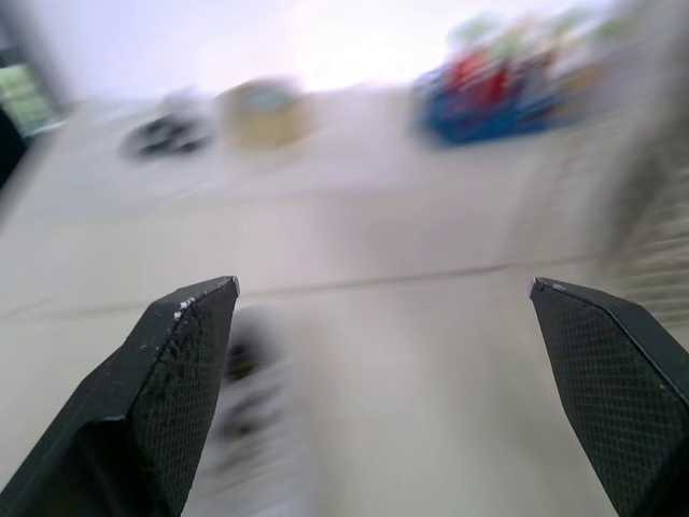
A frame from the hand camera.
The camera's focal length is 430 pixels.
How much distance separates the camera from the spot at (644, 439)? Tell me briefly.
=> 63 millimetres or so.
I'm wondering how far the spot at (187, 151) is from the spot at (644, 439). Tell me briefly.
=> Around 527 millimetres.
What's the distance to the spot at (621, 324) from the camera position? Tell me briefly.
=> Roughly 70 millimetres.
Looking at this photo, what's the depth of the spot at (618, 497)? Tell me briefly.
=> I'd estimate 68 millimetres.
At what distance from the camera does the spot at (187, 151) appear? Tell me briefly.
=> Roughly 509 millimetres from the viewpoint.
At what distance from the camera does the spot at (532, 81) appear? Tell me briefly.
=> It's 490 millimetres away.
